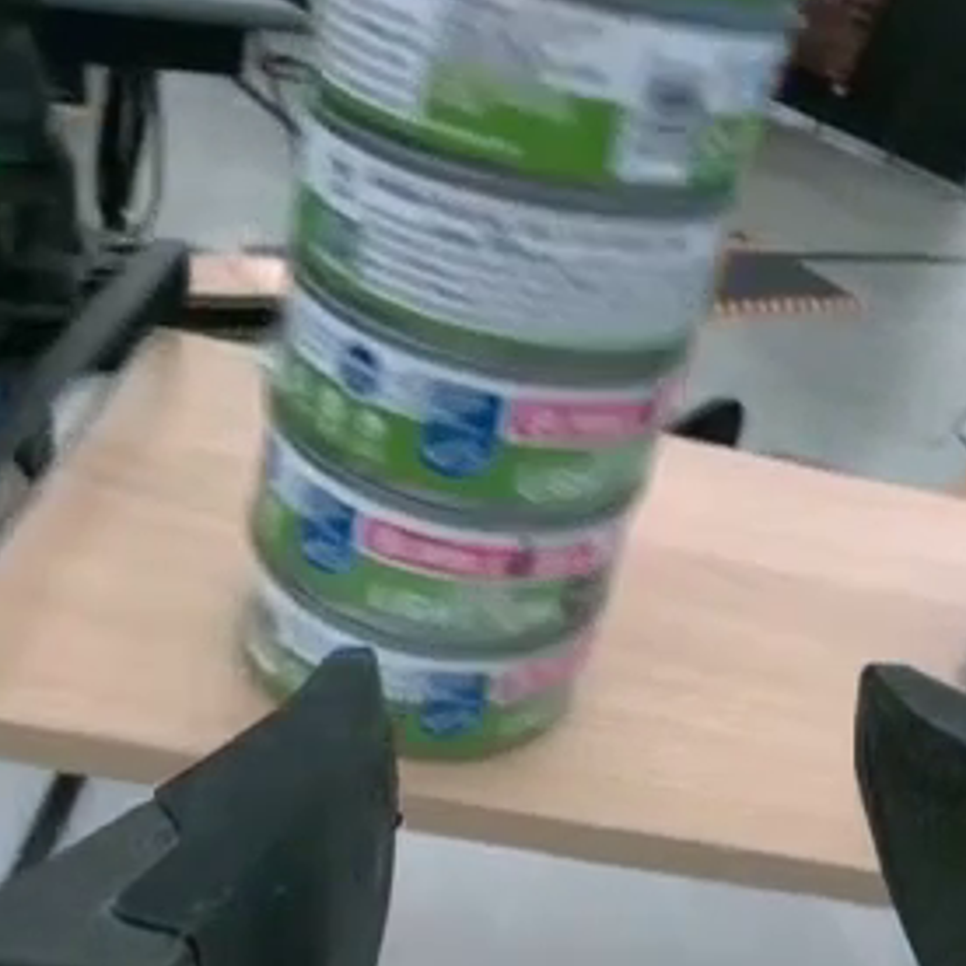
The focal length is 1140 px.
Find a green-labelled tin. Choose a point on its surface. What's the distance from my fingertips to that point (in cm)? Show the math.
Where the fingertips would meet: at (645, 704), depth ≈ 10.9 cm
Green-labelled tin: at (442, 579), depth ≈ 21.3 cm
Ahead = object depth - fingertip depth = 21.3 - 10.9 = 10.4 cm
Right of the fingertips ≈ -2.8 cm
Down from the fingertips ≈ -0.6 cm
Total distance = sqrt(ahead^2 + right^2 + down^2) = sqrt(10.4^2 + (-2.8)^2 + (-0.6)^2) = 10.8 cm
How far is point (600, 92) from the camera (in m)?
0.166
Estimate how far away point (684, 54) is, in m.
0.167
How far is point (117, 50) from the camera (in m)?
0.907
